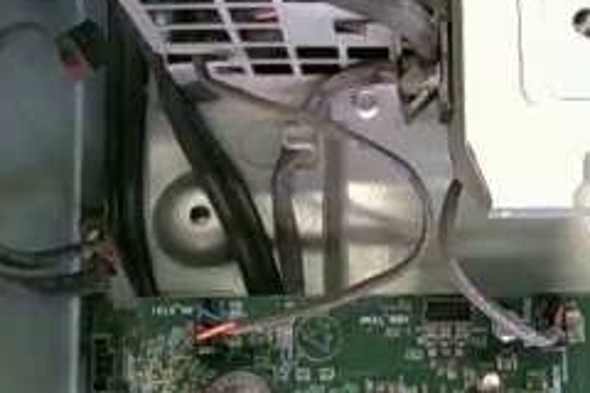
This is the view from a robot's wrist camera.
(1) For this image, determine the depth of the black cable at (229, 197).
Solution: approximately 274 millimetres
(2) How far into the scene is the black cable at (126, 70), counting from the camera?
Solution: approximately 275 millimetres
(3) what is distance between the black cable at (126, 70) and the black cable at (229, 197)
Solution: approximately 47 millimetres
